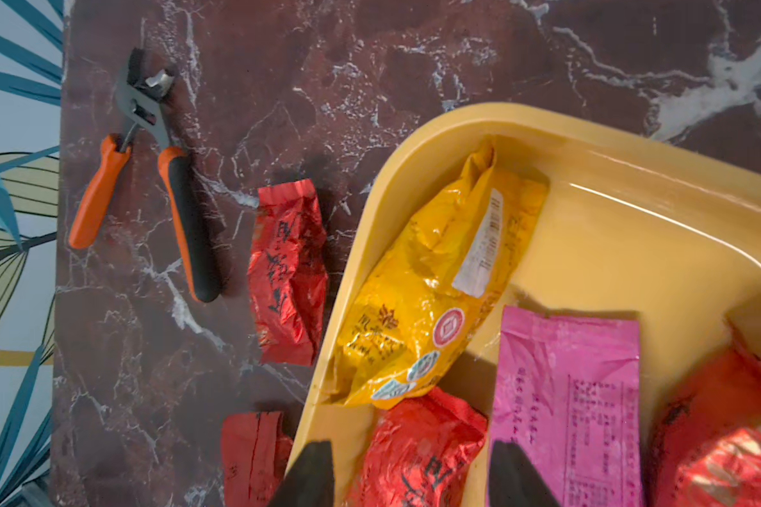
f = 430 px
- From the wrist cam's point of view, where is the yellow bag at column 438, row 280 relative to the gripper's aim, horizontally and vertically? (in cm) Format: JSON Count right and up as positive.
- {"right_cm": 1.0, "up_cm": 0.2}
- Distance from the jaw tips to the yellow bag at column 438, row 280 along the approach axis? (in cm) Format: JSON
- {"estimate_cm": 6.3}
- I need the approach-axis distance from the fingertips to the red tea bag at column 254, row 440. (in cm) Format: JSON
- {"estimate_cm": 12.3}
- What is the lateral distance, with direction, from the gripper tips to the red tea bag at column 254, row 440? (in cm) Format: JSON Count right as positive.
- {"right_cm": -9.9}
